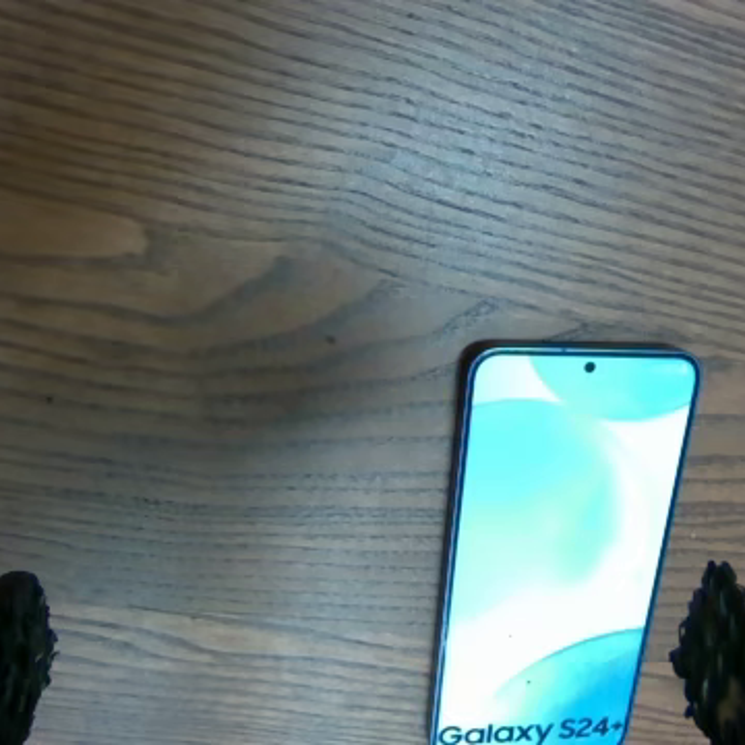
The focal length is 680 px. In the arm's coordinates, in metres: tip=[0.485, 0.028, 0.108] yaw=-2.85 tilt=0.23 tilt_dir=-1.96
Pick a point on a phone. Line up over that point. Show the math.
Phone: at (576, 410)
Where the gripper would land: (320, 384)
Error right in the picture ≈ 0.078 m
Error up in the picture ≈ -0.008 m
Picture right, in the arm's axes = (cos(yaw), sin(yaw)) = (cos(-2.85), sin(-2.85)) = (-0.958, -0.287)
Picture up, in the arm's axes = (-sin(yaw), cos(yaw)) = (0.287, -0.958)
Move = error right * picture right + error up * picture up = 0.078 * (-0.958, -0.287) + (-0.008) * (0.287, -0.958) = (-0.077, -0.015) m
Target = tip + move = (0.485, 0.028) + (-0.077, -0.015) = (0.408, 0.013) m
Length of the move = sqrt((-0.077)^2 + (-0.015)^2) = 0.078 m
Lined up already (within 0.02 m)? 0.078 >= 0.02, so no
